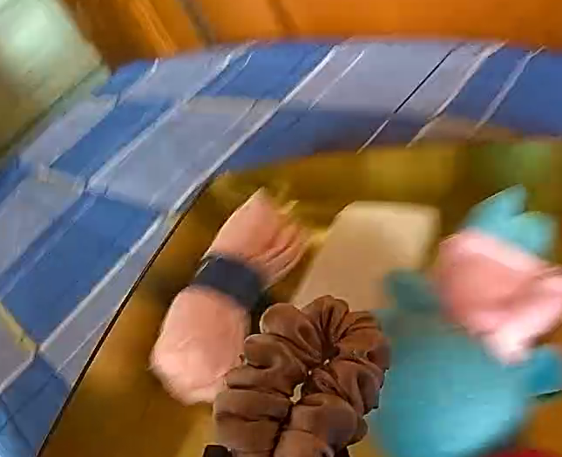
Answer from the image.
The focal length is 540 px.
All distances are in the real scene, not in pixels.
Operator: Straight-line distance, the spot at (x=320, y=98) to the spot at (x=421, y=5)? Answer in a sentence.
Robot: They're about 0.156 m apart.
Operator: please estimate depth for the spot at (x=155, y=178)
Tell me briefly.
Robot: About 0.517 m from the camera.
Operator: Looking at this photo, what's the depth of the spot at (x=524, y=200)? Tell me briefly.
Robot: 0.281 m, roughly.
